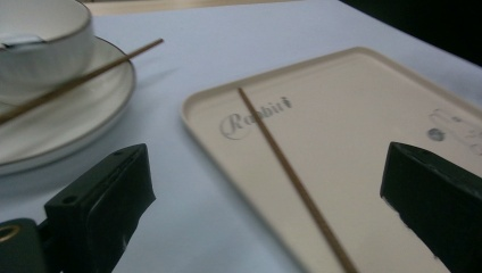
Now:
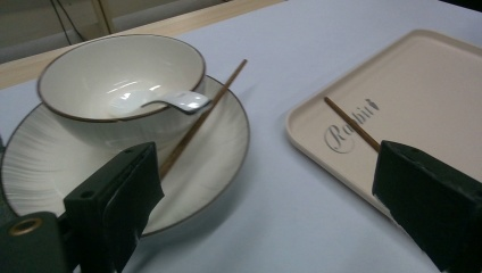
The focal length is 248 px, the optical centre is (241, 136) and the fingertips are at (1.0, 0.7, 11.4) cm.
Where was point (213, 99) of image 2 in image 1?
[106, 65]
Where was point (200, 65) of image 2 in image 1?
[83, 17]
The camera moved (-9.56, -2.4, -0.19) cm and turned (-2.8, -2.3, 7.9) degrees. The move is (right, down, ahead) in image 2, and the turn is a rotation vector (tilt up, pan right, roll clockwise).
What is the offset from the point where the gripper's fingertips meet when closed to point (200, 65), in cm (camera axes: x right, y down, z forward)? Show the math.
In image 1: (83, 17)
Lens distortion: small
Without the rotation = (83, 17) rotated by (2.8, 2.3, -7.9) degrees = (78, 27)
Parallax in x = 78 - 200 = -122 px
Pixels from centre = 78 - 241 = -163 px
Depth = (focal length * move right - pixels from centre * move ahead) / parallax = (248 * (-9.56) - (-163) * (-0.19)) / (-122) = (-2370.88 - 30.97) / (-122) = -2401.85 / (-122) = 19.7 cm
Right of the camera = (x - centre x) * depth / focal length = (200 - 241) * 19.7 / 248 = -3.3 cm
Down from the camera = (y - centre y) * depth / focal length = (65 - 136) * 19.7 / 248 = -5.6 cm
Offset = (right, down, depth) - fingertips = (-3.3, -5.6, 19.7) - (1.0, 0.7, 11.4) = (-4.3, -6.3, 8.3) cm
Between the fingers? no
